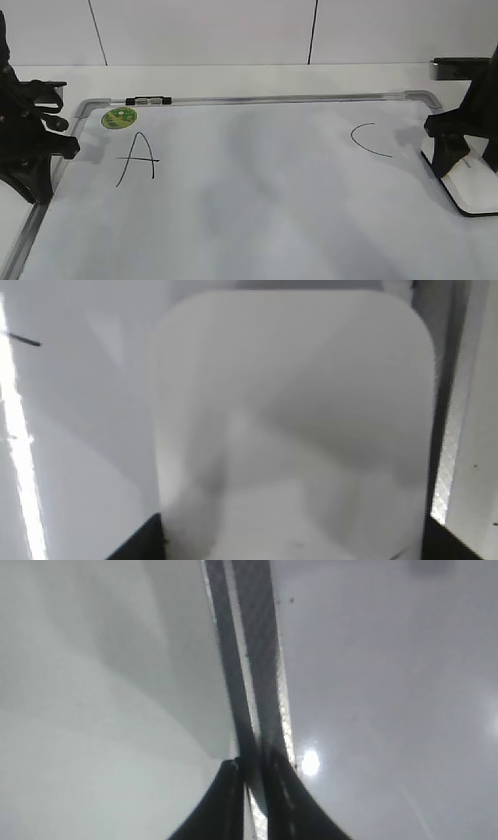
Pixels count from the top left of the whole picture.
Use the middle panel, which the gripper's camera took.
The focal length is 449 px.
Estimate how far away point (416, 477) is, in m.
0.101
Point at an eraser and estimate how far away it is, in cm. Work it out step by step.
Position in the image: (295, 426)
Edges: (159, 487), (426, 487)
Size in the image = 426 - 159 = 267 px
True size ≈ 6.0 cm
Depth = focal length × true size / size in the image = 449 × 6.0 / 267 = 10.1 cm
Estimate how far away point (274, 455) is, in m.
0.099
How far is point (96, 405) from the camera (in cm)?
13.0
